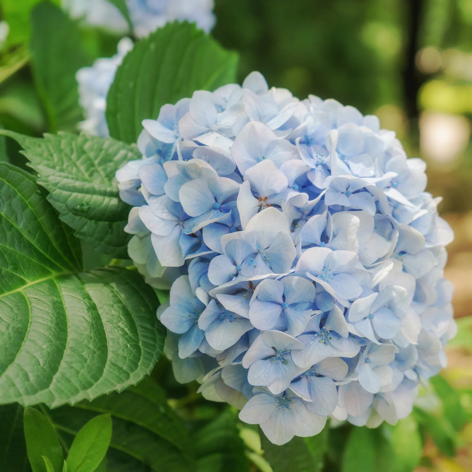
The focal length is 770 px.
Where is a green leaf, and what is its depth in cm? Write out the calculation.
Position in the image: (165, 75)
Edges: (106, 115), (216, 41)
Size in pixels = √((216 - 106)² + (115 - 41)²) = 133 px
Real size ≈ 6.5 cm
Depth = focal length × real size / size in pixels = 770 × 6.5 / 133 = 37.6 cm
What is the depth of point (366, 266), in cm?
29.0
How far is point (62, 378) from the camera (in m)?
0.266
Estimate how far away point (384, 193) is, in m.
0.295
